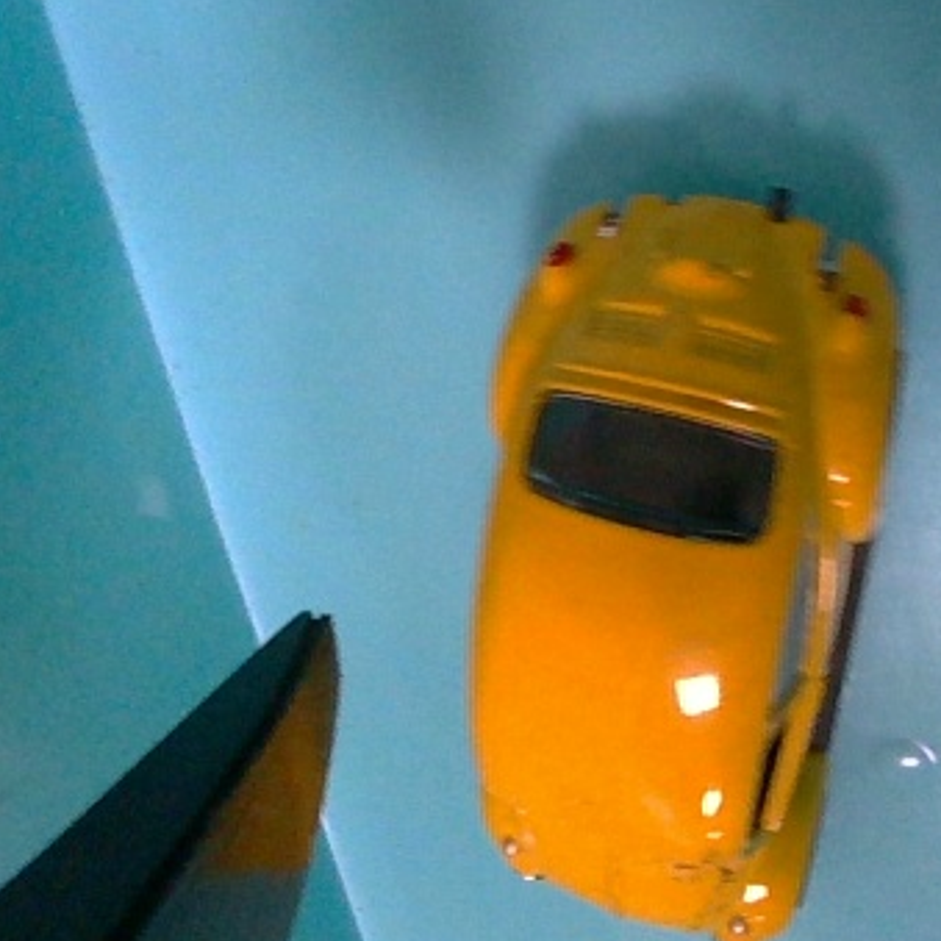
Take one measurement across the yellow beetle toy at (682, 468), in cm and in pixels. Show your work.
Actual size: about 8.2 cm
Endpoints: (612, 909), (726, 199)
Size in the image = sqrt((726 - 612)^2 + (909 - 199)^2) = 719 px
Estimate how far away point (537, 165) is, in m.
0.15
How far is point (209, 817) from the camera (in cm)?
7.3
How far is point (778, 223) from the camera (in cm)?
12.4
